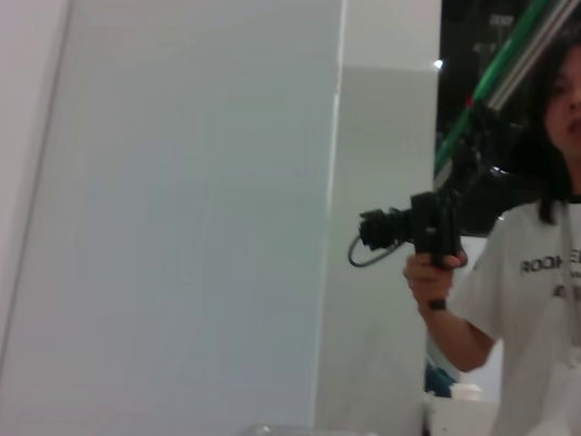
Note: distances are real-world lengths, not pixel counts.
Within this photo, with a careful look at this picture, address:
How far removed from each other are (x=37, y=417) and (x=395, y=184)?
3.997 ft

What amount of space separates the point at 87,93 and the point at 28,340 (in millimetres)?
316

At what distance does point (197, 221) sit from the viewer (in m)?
0.81

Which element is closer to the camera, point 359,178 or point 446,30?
point 359,178

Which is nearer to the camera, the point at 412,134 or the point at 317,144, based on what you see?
the point at 317,144

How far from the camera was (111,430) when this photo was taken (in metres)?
0.77

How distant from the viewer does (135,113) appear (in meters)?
0.84

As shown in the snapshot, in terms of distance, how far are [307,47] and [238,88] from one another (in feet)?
0.34

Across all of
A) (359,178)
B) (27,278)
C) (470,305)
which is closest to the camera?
(27,278)

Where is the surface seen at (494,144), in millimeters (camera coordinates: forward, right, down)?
(1294, 400, -144)

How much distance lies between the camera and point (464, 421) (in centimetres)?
171.7

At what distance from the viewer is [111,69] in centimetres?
84.8

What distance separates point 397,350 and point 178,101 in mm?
1087

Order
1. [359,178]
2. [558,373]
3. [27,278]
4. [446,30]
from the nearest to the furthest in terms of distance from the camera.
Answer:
[27,278] → [558,373] → [359,178] → [446,30]

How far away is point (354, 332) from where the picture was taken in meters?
1.71

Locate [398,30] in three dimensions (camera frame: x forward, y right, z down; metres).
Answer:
(1.876, 0.307, -0.531)

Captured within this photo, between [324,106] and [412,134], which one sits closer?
[324,106]

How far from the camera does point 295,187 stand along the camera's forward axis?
0.82 m

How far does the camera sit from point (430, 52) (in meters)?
1.86

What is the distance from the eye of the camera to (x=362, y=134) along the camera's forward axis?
181.6cm

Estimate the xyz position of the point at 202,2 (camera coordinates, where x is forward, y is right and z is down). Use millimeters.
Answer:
(867, -115, -282)

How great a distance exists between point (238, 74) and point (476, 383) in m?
1.44

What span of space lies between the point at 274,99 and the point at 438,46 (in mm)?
1164
